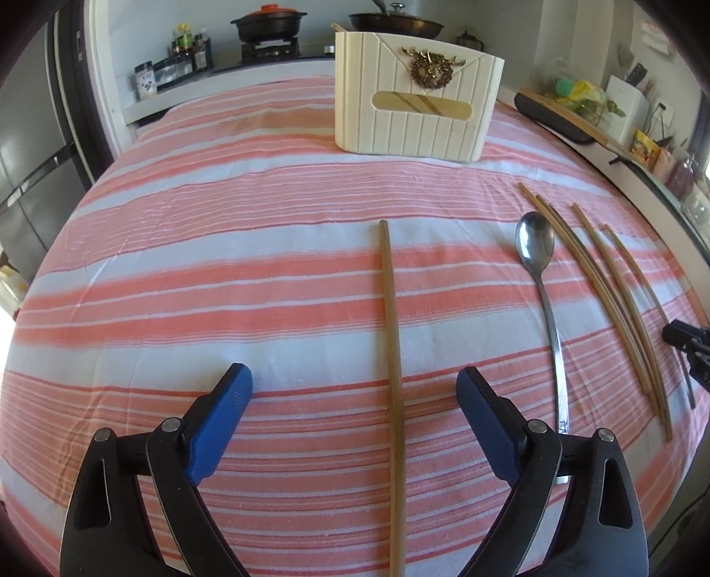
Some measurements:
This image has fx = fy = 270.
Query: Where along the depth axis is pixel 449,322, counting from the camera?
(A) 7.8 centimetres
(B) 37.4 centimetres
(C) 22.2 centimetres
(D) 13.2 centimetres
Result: (D)
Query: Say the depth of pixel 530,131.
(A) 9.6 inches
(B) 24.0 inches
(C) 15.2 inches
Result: (C)
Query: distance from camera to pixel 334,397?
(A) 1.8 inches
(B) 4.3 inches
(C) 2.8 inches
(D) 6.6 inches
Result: (B)
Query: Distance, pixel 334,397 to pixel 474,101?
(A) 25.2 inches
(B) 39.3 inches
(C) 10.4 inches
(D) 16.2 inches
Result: (C)
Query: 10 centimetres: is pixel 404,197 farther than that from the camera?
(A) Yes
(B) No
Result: (A)
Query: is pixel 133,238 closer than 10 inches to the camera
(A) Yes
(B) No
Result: (A)
